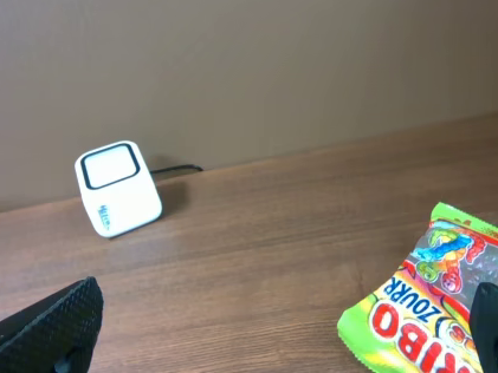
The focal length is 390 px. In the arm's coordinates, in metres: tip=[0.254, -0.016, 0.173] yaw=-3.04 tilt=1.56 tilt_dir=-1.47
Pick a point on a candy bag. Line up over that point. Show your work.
Candy bag: at (403, 331)
Where the gripper would land: below the image
Error right in the image ≈ 0.051 m
Error up in the image ≈ 0.105 m
Image right, in the arm's axes = (cos(yaw), sin(yaw)) = (cos(-3.04), sin(-3.04)) = (-0.995, -0.101)
Image up, in the arm's axes = (-sin(yaw), cos(yaw)) = (0.101, -0.995)
Move = error right * image right + error up * image up = 0.051 * (-0.995, -0.101) + 0.105 * (0.101, -0.995) = (-0.040, -0.110) m
Target = tip + move = (0.254, -0.016) + (-0.040, -0.110) = (0.214, -0.126) m
Distance to move = sqrt((-0.040)^2 + (-0.110)^2) = 0.117 m
Lined up before the move (within 0.02 m)? 0.117 >= 0.02, so no
